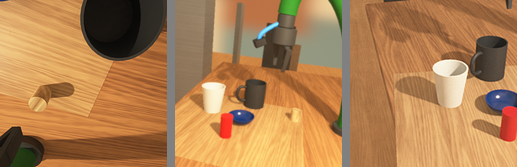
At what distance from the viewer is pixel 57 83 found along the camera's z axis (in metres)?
0.254

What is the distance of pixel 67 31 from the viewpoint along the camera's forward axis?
0.702ft

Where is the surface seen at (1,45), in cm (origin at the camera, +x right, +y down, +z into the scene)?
(-12.9, -6.0, 22.4)

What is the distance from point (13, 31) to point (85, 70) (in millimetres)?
126

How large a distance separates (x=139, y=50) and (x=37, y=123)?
0.818ft

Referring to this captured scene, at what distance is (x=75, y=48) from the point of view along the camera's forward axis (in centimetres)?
22.6

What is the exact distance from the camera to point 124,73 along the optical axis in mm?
246

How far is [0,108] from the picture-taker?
0.916ft

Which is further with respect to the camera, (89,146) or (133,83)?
(89,146)

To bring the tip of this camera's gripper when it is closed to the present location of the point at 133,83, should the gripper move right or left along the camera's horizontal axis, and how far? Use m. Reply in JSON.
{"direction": "right", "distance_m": 0.081}

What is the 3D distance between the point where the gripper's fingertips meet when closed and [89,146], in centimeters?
25.9

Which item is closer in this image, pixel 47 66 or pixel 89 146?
pixel 47 66

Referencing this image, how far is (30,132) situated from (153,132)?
0.896 ft

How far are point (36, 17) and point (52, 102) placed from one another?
150 millimetres

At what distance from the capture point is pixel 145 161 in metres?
0.353

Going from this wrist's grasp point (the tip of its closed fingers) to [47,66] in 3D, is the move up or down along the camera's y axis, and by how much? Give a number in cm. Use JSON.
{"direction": "up", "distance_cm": 6.0}

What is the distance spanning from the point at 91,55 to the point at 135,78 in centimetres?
9.0

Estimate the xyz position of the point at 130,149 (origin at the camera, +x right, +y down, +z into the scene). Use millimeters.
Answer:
(113, 159, 333)

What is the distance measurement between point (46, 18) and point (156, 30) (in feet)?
0.495

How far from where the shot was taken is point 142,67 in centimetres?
24.0

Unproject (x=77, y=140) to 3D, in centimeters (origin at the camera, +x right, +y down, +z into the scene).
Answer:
(-1.4, 12.9, 31.9)

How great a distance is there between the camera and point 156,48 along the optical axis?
0.225 m
